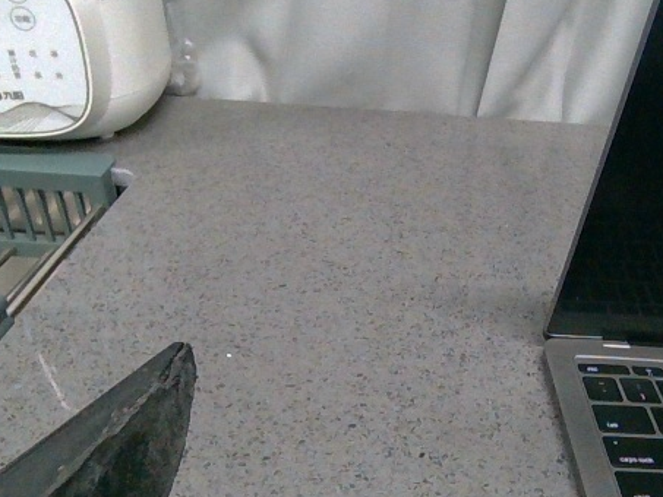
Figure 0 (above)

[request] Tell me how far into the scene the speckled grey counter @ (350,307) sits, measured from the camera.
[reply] 34.8 centimetres
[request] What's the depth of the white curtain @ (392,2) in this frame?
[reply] 56.0 centimetres
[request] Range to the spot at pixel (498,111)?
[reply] 61.9 centimetres
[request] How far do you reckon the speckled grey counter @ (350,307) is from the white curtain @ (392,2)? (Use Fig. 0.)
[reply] 34.9 centimetres
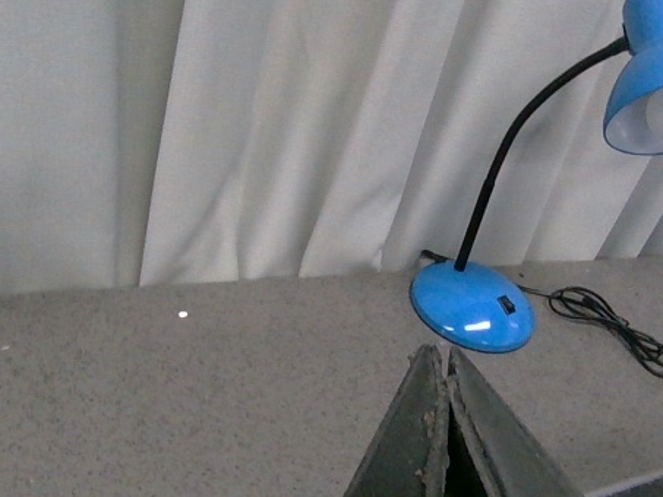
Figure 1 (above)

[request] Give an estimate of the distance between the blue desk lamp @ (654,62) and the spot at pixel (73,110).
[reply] 41.9 centimetres
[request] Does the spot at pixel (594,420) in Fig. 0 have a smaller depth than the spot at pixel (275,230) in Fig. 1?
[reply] yes
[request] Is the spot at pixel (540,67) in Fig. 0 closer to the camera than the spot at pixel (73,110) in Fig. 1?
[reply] no
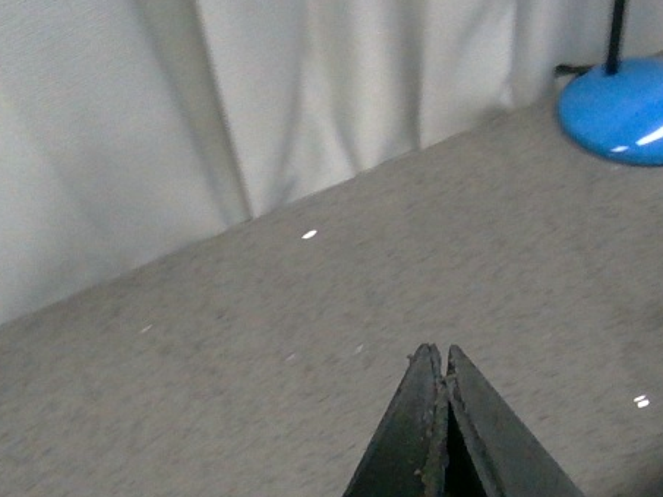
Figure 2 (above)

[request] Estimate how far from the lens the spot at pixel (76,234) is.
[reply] 42.3 centimetres
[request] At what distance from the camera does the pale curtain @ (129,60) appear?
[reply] 36.0 centimetres
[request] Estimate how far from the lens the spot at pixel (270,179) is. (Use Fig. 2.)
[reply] 46.4 centimetres
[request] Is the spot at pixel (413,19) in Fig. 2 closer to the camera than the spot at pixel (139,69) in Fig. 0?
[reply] yes
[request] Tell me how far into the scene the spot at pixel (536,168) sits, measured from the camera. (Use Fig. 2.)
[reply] 46.5 centimetres
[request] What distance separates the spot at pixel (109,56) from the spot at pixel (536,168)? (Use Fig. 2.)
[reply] 32.1 centimetres
